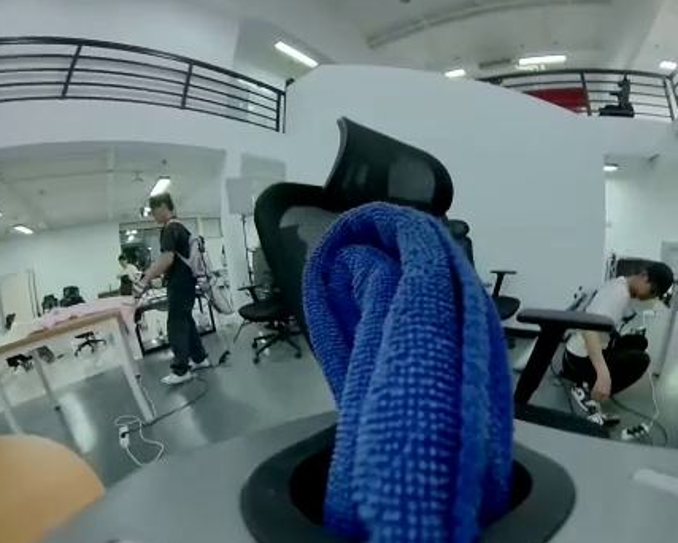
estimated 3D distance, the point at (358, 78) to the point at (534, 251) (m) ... 2.82
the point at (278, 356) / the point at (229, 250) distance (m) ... 1.60
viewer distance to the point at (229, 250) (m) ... 3.07
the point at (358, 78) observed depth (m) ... 2.55
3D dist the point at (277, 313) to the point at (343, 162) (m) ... 1.92
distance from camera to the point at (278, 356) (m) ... 2.19
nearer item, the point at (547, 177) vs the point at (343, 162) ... point at (343, 162)
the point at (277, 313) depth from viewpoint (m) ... 2.12
